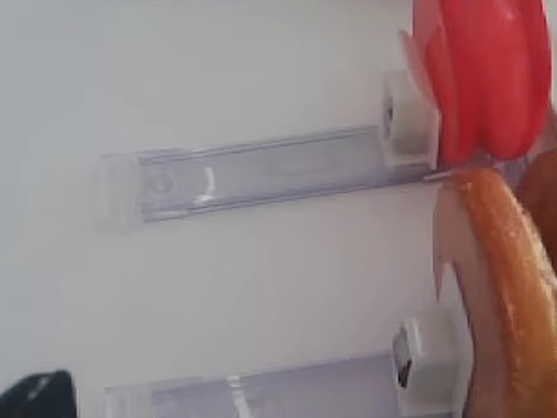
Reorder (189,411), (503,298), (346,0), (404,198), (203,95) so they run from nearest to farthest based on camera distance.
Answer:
1. (503,298)
2. (189,411)
3. (404,198)
4. (203,95)
5. (346,0)

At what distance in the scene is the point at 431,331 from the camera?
0.988 ft

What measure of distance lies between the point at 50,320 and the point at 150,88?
13.0cm

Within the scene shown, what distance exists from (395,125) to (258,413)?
132 mm

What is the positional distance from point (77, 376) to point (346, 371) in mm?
103

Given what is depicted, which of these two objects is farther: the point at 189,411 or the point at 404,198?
the point at 404,198

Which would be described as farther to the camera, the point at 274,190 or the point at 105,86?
the point at 105,86

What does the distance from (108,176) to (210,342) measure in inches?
3.88

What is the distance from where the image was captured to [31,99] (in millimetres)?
437

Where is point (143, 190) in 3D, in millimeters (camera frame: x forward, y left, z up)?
(400, 60, 8)

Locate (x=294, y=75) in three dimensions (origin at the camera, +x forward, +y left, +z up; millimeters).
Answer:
(437, -8, 65)

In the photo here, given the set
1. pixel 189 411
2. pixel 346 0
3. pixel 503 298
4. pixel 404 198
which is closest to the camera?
pixel 503 298

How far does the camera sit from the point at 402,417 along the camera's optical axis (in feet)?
1.065

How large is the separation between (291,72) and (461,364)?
19.6 cm

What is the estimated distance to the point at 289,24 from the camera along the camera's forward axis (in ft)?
1.507

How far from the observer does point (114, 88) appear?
43.9 centimetres

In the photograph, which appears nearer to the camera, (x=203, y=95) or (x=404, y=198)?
(x=404, y=198)

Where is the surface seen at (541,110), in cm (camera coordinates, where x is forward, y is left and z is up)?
(34.2, -10.2, 3.8)

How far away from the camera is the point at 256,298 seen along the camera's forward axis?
364 millimetres

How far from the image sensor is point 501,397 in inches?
10.17

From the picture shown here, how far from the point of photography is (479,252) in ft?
0.853

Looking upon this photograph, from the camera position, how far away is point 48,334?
1.183 ft

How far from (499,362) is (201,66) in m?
0.243
